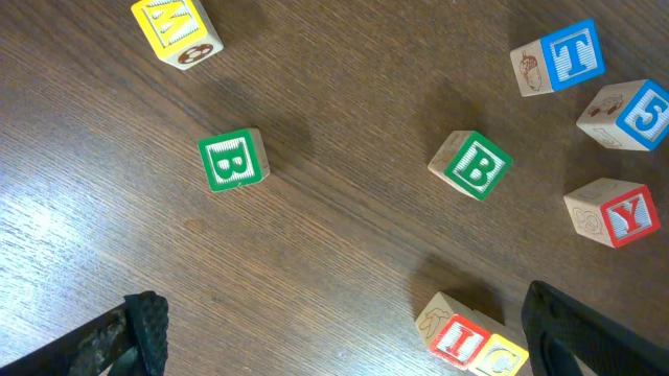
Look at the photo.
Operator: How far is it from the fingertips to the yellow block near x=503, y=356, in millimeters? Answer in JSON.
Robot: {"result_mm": 175}
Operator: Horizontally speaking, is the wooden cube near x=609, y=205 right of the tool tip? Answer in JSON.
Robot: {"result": true}
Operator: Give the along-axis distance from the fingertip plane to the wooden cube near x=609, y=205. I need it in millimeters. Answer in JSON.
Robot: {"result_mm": 104}
